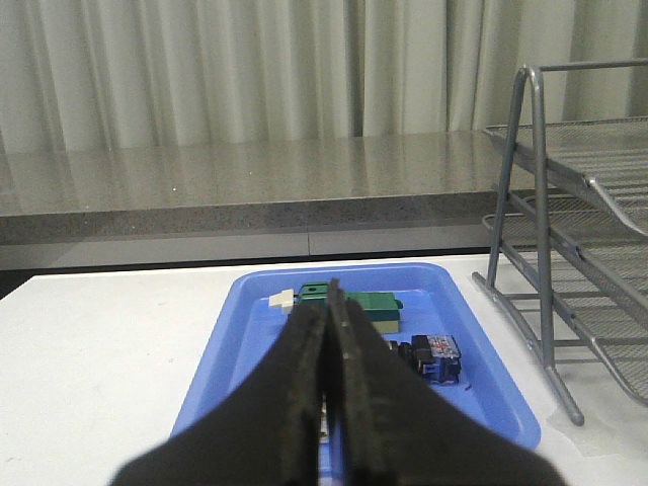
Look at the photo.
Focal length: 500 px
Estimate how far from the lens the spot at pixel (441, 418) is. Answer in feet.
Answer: about 0.2 feet
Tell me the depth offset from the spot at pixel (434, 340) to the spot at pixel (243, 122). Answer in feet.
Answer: about 2.8 feet
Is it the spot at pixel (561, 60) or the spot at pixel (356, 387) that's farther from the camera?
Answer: the spot at pixel (561, 60)
